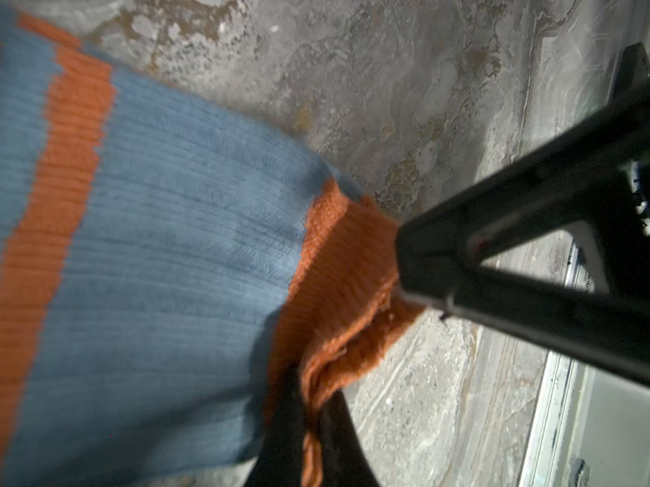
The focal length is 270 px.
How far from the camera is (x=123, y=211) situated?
61mm

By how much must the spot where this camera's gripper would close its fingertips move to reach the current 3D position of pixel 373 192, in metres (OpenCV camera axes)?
(0.024, -0.065, 0.012)

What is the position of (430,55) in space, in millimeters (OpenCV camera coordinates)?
(46, -77, 118)

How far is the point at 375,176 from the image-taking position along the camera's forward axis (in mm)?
108

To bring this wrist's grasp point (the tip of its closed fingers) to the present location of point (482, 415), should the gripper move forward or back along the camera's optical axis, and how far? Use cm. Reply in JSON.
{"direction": "forward", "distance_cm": 7.4}

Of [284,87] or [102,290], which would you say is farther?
[284,87]

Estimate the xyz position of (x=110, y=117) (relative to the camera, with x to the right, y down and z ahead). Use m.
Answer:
(-0.048, -0.026, 0.058)

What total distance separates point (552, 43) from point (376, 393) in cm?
22.2

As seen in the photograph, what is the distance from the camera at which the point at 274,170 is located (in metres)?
0.080

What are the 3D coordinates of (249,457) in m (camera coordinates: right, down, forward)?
(-0.023, 0.061, 0.086)

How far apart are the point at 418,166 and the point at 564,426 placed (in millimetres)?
252

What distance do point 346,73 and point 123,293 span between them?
9.4cm

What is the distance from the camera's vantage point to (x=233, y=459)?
0.271 ft

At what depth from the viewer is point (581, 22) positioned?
0.630 ft

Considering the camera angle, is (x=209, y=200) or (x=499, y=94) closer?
(x=209, y=200)

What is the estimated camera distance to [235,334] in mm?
78

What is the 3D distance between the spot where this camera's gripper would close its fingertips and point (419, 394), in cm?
6.7

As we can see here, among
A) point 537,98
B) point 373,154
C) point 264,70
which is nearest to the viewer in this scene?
point 264,70

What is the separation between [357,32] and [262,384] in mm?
117

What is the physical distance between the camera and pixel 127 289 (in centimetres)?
6.3

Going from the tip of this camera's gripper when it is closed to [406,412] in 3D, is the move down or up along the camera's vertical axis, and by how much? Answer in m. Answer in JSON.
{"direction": "down", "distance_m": 0.027}

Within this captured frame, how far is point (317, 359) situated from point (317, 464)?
0.024m

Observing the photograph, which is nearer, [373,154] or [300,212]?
[300,212]

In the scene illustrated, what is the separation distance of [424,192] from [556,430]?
9.15 inches

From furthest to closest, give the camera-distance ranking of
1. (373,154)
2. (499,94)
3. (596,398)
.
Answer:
1. (596,398)
2. (499,94)
3. (373,154)

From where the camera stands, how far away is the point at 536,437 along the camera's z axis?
0.213 m

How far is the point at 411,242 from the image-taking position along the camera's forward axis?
6.4 cm
